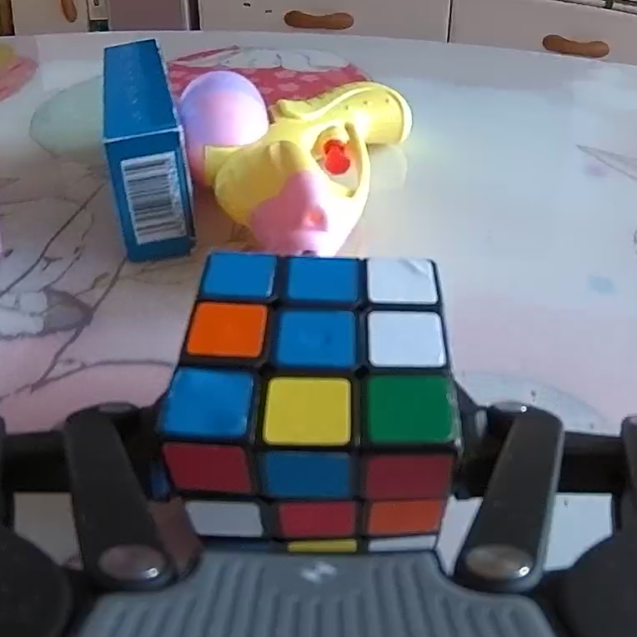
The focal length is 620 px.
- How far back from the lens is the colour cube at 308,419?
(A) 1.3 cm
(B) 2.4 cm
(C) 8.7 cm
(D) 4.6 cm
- C
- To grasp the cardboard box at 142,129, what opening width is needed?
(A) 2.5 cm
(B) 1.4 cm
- A
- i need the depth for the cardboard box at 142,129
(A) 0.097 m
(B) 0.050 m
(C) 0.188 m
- C
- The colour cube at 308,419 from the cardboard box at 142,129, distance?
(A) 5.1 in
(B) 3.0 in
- A
